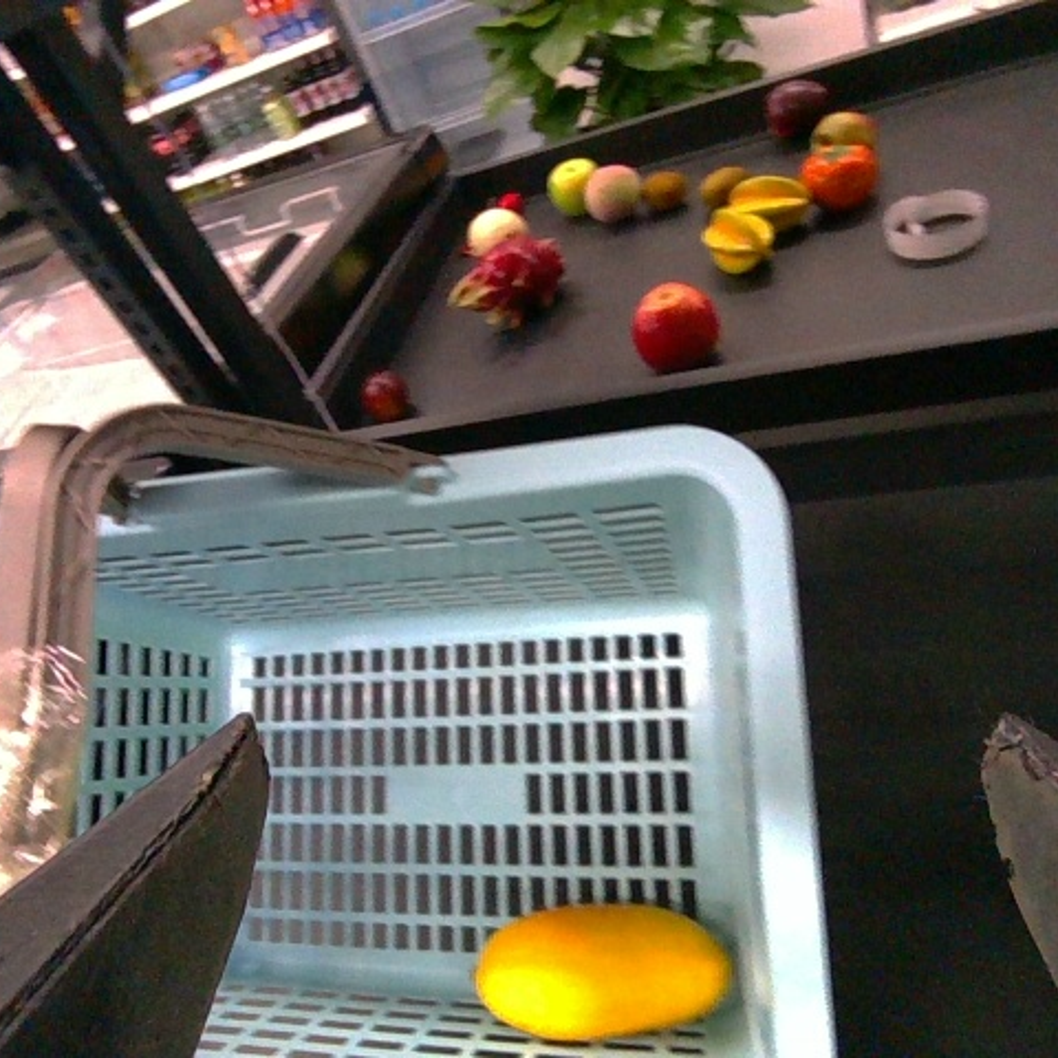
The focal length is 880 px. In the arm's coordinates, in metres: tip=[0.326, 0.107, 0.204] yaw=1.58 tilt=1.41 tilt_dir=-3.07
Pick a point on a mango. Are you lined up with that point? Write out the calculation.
Mango: pixel (600, 973)
Going straight down, the gripper lands: below the image
Error right in the image ≈ -0.098 m
Error up in the image ≈ 0.113 m
Image right, in the arm's axes = (cos(yaw), sin(yaw)) = (cos(1.58), sin(1.58)) = (-0.009, 1.000)
Image up, in the arm's axes = (-sin(yaw), cos(yaw)) = (-1.000, -0.009)
Move = error right * image right + error up * image up = -0.098 * (-0.009, 1.000) + 0.113 * (-1.000, -0.009) = (-0.112, -0.099) m
Goal = tip + move = (0.326, 0.107) + (-0.112, -0.099) = (0.214, 0.008) m
Distance to move = sqrt((-0.112)^2 + (-0.099)^2) = 0.149 m
Lined up (within 0.02 m)? 0.149 >= 0.02, so no
